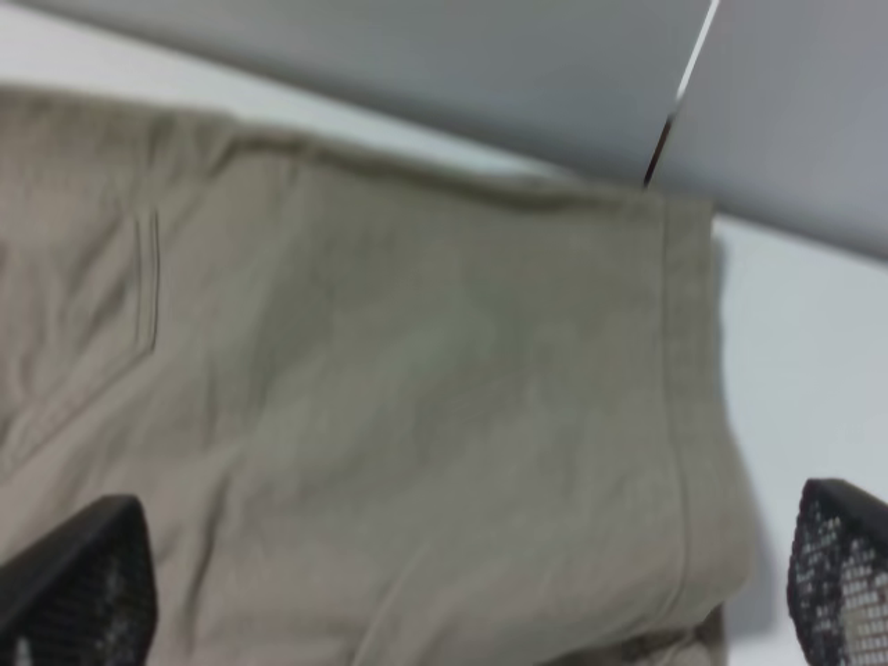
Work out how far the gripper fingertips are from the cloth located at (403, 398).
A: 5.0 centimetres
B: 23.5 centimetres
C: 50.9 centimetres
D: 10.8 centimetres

B

